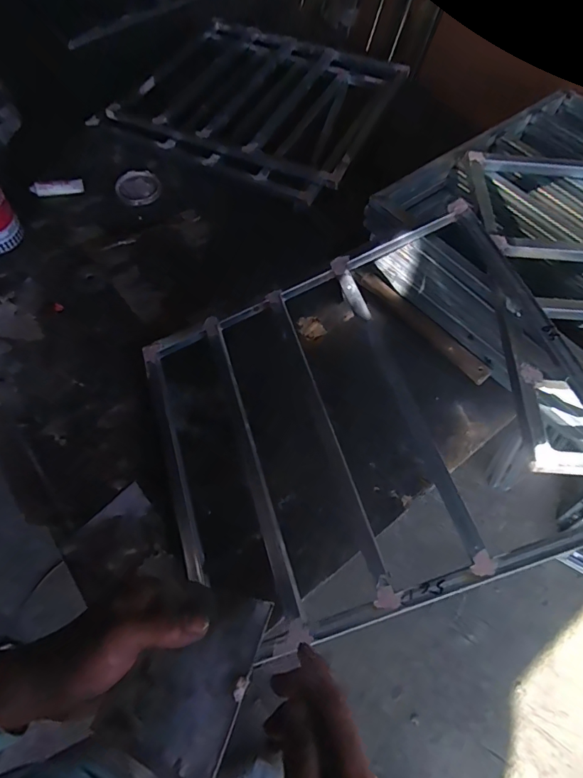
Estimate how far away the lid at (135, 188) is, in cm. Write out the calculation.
Edge pixels: (114, 188), (161, 188)
Real size ≈ 9.8 cm
Size in the image = 161 - 114 = 47 px
Focal length ≈ 440 px
Distance = focal length × real size / size in the image = 440 × 9.8 / 47 = 91.7 cm
